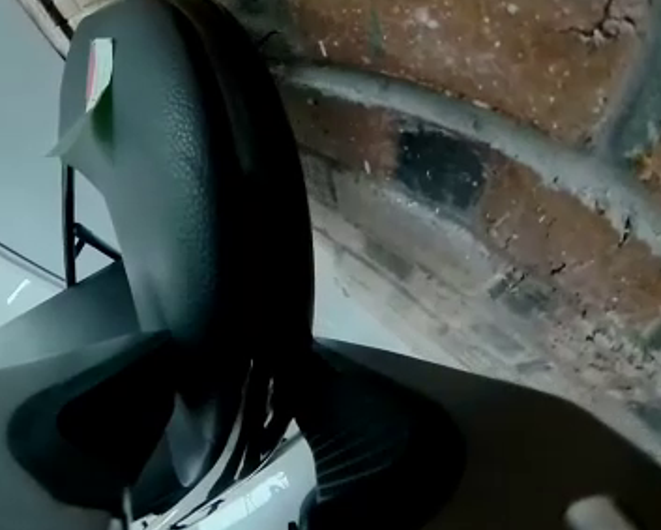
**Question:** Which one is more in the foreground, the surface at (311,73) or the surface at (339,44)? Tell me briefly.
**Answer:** Going with the surface at (339,44).

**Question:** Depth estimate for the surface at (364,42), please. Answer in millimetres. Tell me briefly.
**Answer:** 81 mm from the camera.

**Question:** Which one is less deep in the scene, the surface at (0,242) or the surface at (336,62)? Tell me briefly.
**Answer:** The surface at (336,62).

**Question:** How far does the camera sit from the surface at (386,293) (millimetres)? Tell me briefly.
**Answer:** The surface at (386,293) sits about 287 mm away.

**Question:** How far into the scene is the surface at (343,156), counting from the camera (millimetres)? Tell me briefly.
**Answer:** Estimated at 151 mm.

